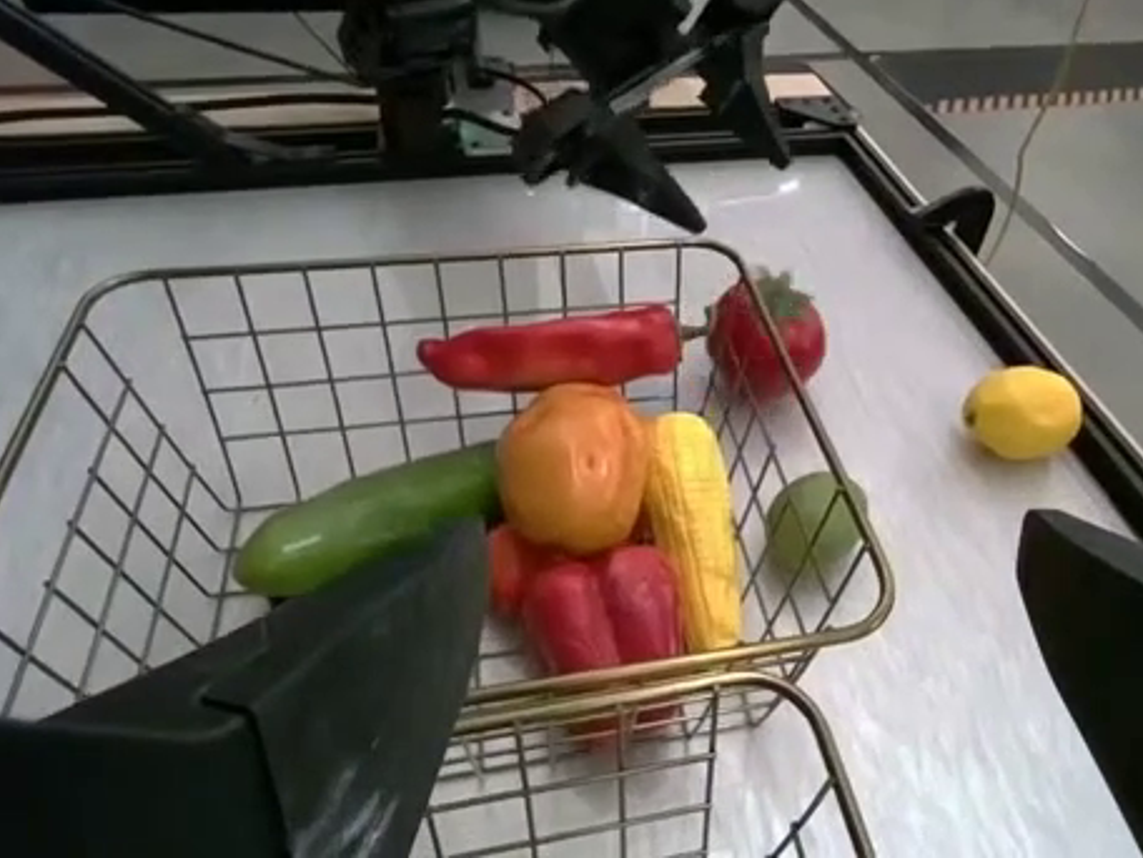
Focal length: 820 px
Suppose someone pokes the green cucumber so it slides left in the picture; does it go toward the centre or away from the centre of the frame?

away from the centre

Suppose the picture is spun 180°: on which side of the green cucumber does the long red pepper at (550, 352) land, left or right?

left

